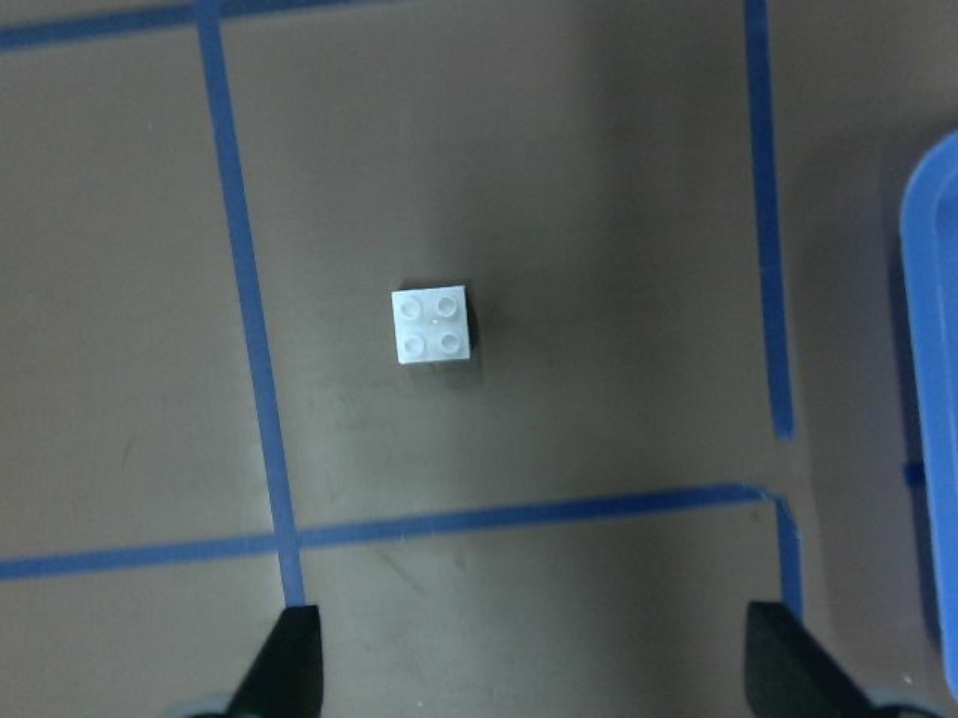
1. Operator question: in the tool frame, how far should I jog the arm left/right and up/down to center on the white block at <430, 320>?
Move 3.5 cm to the left and 6.0 cm up.
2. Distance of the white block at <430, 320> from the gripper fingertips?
Estimated at 16.0 cm.
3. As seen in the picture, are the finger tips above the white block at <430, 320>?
No.
